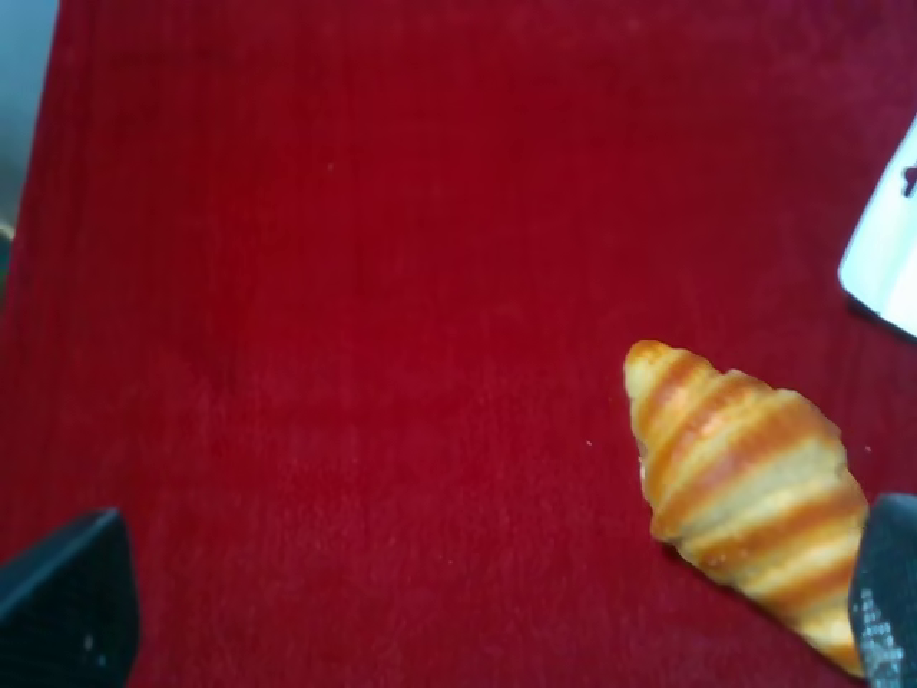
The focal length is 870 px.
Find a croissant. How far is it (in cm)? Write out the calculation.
Position in the image: (745, 488)
Endpoints: (705, 573), (817, 409)
Size in the image = √((817 - 705)² + (573 - 409)²) = 199 px
True size ≈ 7.8 cm
Distance from the camera = focal length · true size / size in the image = 870 · 7.8 / 199 = 34.1 cm
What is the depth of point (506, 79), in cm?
46.0
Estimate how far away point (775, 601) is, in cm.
33.0
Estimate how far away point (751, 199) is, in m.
0.426
